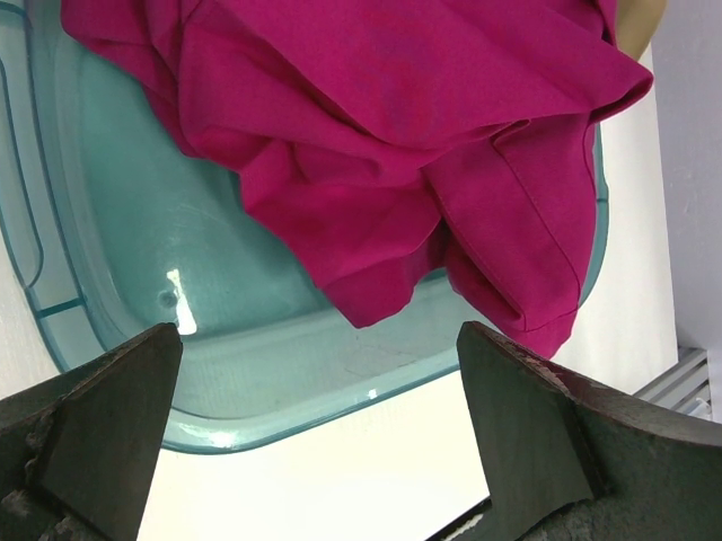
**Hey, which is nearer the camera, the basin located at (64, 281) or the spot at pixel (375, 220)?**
the basin located at (64, 281)

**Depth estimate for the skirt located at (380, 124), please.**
256 millimeters

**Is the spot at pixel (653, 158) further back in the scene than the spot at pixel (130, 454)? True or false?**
true

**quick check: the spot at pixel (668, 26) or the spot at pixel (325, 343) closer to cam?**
the spot at pixel (325, 343)

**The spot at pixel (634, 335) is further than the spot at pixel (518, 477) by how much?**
464 millimeters

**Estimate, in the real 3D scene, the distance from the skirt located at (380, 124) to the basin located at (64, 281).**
167 millimeters

